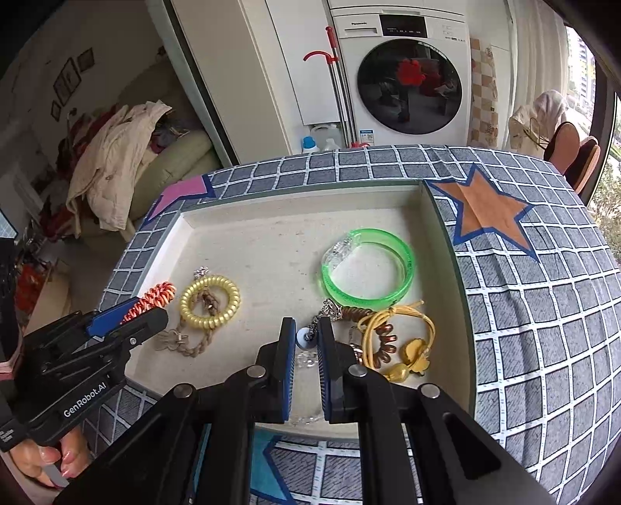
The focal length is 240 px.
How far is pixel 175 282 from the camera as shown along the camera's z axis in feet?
0.798

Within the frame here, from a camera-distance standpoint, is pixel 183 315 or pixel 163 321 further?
pixel 183 315

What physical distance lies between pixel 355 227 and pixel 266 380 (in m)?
0.181

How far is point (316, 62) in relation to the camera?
2.605 ft

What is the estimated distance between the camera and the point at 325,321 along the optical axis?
0.115m

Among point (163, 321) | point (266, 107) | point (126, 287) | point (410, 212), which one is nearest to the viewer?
point (163, 321)

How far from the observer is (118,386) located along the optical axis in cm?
8.6

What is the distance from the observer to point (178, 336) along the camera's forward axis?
7.52 inches

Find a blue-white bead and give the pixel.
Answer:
(304, 337)

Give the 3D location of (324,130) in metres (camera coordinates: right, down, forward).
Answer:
(0.108, -0.708, 1.109)

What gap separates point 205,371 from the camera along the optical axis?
0.562 feet

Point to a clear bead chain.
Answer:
(306,361)

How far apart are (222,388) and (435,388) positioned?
70 mm

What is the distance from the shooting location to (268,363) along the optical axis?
0.086m

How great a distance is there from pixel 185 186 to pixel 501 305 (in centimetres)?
49.1

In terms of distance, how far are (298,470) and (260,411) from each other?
0.105 m

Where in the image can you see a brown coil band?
(382,338)

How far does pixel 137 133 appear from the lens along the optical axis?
723 mm

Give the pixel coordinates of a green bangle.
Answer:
(368, 272)

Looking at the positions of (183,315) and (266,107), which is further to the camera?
(266,107)

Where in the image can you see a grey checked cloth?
[543,330]

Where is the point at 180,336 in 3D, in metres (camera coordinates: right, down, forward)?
(-0.113, 0.066, 0.192)
